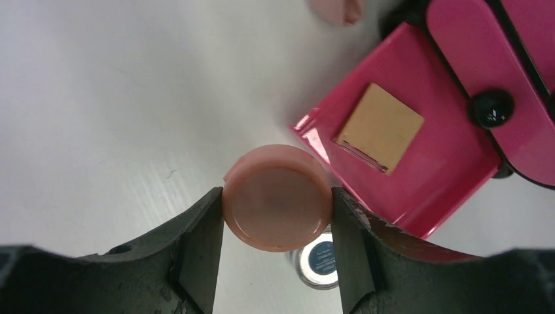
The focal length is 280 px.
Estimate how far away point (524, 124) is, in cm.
20.9
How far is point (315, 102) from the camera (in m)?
0.280
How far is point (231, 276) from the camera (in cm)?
28.3
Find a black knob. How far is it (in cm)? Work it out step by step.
Location: (490, 107)
Opposite edges: (482, 91), (499, 125)
Size in the image = √((499 − 482)² + (125 − 91)²) = 38 px
Real size ≈ 2.8 cm
Depth = focal length × real size ÷ size in the image = 280 × 2.8 ÷ 38 = 20.6 cm
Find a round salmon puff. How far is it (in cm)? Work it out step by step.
Location: (277, 198)
Opposite edges: (277, 144), (277, 252)
Size in the image = 252 − 144 = 108 px
Real size ≈ 5.2 cm
Depth = focal length × real size ÷ size in the image = 280 × 5.2 ÷ 108 = 13.5 cm
